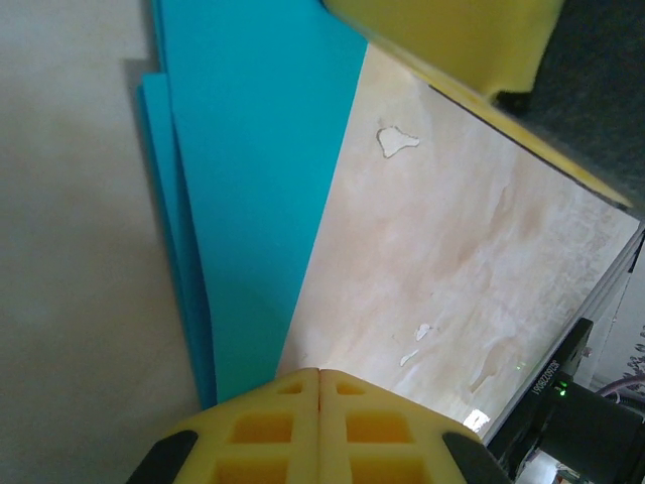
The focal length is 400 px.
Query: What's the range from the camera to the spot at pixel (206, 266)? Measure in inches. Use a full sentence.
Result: The camera's distance to the spot at pixel (206, 266) comes out to 2.6 inches.
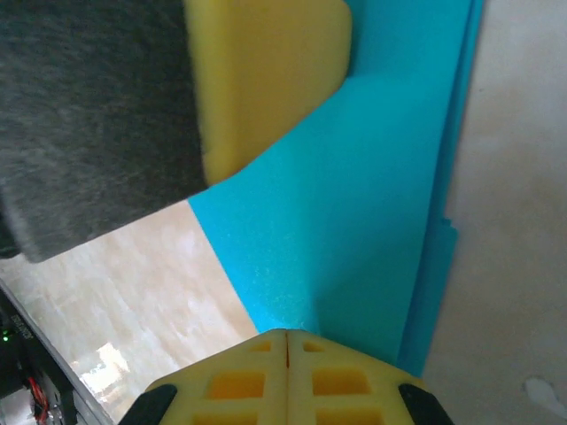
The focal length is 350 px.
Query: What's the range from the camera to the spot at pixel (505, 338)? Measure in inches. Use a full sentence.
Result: The camera's distance to the spot at pixel (505, 338) comes out to 2.7 inches.
